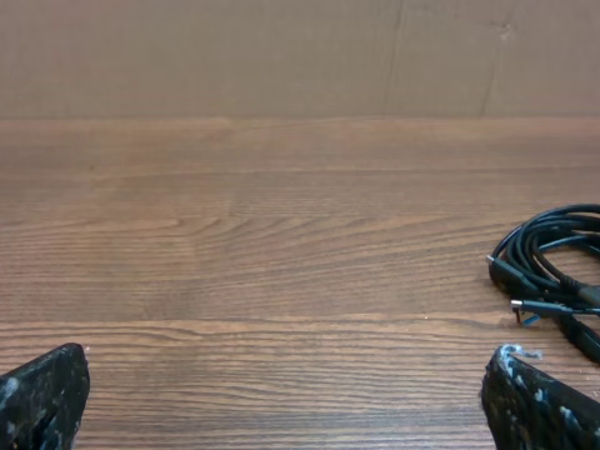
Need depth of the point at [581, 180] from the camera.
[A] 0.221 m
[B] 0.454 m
[B] 0.454 m
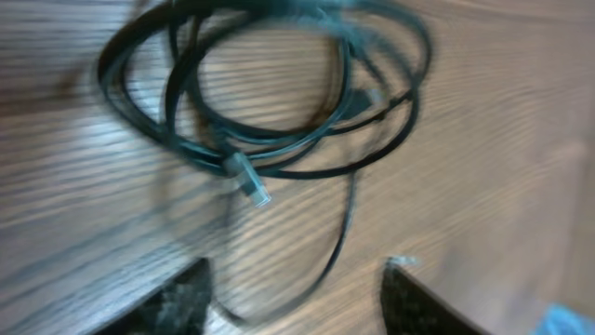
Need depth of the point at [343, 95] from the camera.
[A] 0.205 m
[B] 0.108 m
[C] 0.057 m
[A] 0.205 m
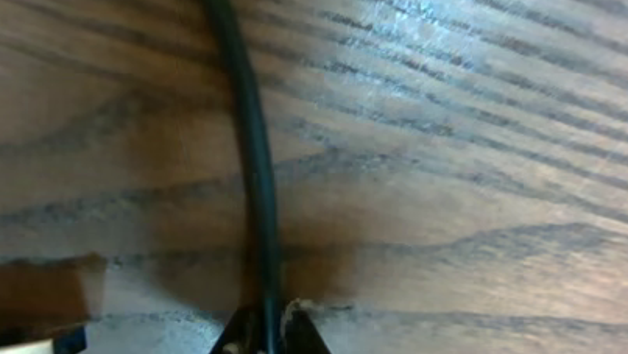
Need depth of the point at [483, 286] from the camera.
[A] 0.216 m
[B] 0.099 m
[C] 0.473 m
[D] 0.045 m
[B] 0.099 m
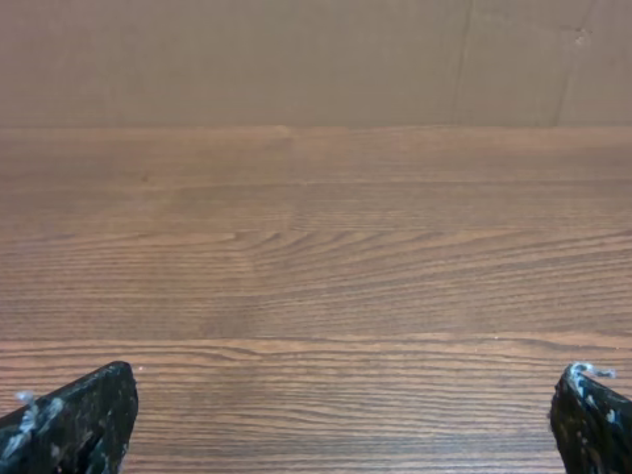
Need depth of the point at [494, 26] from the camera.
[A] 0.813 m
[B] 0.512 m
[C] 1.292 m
[B] 0.512 m
